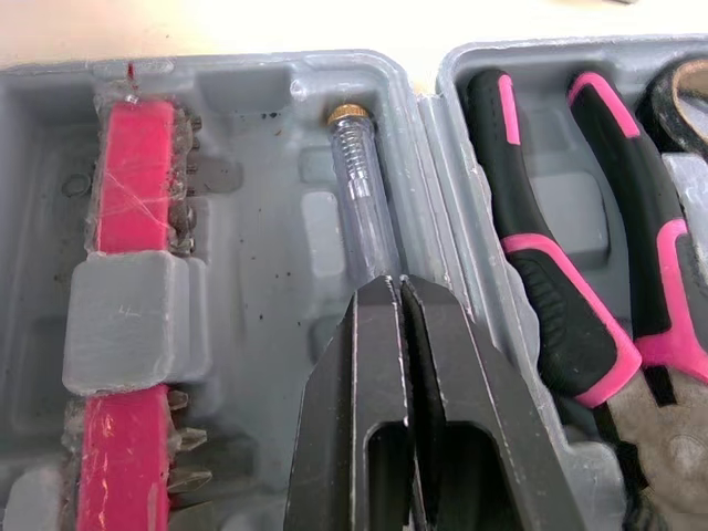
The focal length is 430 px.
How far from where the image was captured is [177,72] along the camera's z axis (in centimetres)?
11.0

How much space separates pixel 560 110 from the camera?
0.134m

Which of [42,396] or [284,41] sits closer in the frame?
[42,396]

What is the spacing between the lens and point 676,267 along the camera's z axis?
104mm

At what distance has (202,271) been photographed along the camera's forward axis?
9.9cm

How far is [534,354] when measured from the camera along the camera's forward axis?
0.091 metres

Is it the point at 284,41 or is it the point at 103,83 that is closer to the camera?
the point at 103,83

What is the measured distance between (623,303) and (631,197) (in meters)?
0.029

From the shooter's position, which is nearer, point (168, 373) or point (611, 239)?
point (168, 373)

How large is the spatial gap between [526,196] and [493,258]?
0.080ft

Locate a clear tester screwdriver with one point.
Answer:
[363, 210]

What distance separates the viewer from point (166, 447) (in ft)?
0.266

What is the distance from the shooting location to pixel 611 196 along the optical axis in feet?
0.396

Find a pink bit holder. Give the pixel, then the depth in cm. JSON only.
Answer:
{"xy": [132, 188], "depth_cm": 9.9}

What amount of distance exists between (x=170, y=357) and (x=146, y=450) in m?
0.017

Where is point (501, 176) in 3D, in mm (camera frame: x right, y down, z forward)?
(38, -23, 113)

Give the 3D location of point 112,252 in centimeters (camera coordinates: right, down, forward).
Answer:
(-5.3, -0.2, 9.3)

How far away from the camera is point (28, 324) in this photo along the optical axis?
0.099m

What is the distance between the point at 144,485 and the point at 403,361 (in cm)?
5.4
